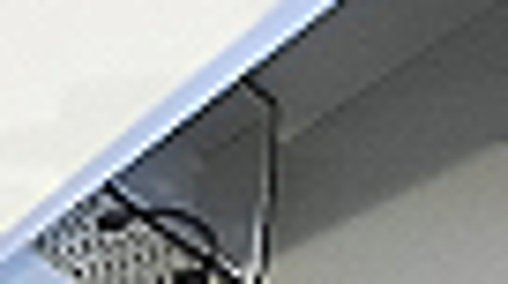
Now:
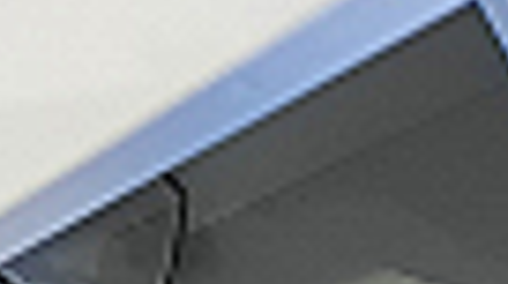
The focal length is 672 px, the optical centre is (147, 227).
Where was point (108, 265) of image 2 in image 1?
[213, 177]
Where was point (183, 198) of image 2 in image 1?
[273, 108]
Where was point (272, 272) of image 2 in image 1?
[376, 165]
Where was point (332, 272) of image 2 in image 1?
[439, 155]
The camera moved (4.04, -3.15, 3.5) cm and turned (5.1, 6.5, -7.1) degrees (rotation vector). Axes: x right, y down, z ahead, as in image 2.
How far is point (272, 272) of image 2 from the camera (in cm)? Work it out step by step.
Same point in image 1: (376, 165)
Lens distortion: small
Corrected for the turn = (376, 165) rotated by (-5.1, -6.5, 7.1) degrees = (295, 249)
Shift in x = 295 - 272 = 23 px
Pixels from centre = 295 - 147 = 148 px
Depth = (focal length * move right - pixels from centre * move ahead) / shift = (672 * 4.04 - 148 * 3.5) / 23 = (2714.88 - 518) / 23 = 2196.88 / 23 = 95.5 cm
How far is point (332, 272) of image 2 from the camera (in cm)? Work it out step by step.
Same point in image 1: (439, 155)
Lens distortion: small
Corrected for the turn = (439, 155) rotated by (-5.1, -6.5, 7.1) degrees = (354, 247)
Shift in y = 247 - 272 = -25 px
Pixels from centre = 247 - 227 = 20 px
Depth = (focal length * move down - pixels from centre * move ahead) / shift = (672 * (-3.15) - 20 * 3.5) / (-25) = (-2116.8 - 70) / (-25) = -2186.8 / (-25) = 87.5 cm
